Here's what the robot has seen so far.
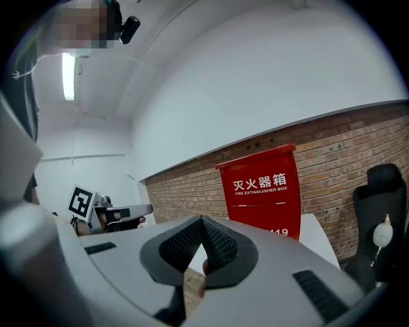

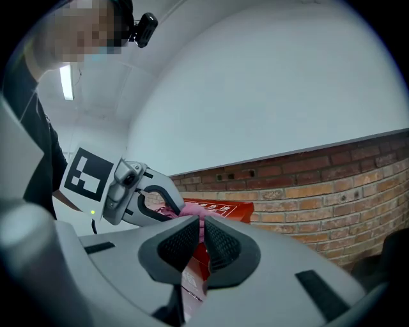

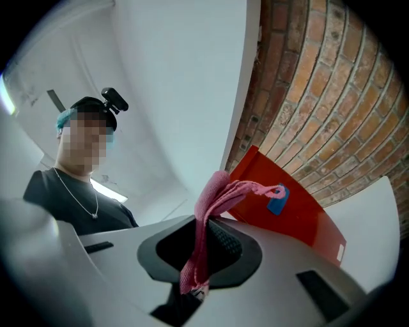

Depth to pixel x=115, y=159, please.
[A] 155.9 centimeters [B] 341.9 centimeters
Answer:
A
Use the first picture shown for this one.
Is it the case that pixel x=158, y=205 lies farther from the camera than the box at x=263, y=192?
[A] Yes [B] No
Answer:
A
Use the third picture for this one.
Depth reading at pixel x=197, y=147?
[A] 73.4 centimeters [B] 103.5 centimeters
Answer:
A
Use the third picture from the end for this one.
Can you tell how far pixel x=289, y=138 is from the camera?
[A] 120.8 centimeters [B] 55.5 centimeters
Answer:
B
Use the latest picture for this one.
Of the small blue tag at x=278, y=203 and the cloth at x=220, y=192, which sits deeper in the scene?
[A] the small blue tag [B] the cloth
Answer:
A
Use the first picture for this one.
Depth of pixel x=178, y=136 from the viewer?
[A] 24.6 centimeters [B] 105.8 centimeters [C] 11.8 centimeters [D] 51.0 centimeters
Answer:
B
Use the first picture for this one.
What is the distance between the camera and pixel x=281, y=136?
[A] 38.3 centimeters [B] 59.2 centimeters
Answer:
B
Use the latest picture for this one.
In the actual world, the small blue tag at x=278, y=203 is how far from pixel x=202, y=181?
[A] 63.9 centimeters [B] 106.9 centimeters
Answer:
B
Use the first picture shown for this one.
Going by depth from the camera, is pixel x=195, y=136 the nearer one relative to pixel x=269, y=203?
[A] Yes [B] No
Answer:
B
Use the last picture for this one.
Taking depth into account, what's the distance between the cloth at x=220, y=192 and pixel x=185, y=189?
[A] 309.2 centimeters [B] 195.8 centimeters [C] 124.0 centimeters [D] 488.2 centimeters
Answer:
A
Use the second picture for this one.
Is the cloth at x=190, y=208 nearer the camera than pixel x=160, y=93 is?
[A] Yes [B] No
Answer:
A
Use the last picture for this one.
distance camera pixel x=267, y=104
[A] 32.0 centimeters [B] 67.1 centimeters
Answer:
A
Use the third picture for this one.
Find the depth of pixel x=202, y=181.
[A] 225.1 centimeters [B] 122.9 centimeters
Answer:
B
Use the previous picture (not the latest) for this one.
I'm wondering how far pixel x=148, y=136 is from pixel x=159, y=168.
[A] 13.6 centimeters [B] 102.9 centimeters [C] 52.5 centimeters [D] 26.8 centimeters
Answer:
C
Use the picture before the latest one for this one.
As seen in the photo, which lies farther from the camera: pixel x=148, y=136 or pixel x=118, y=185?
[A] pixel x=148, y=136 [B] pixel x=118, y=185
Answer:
A
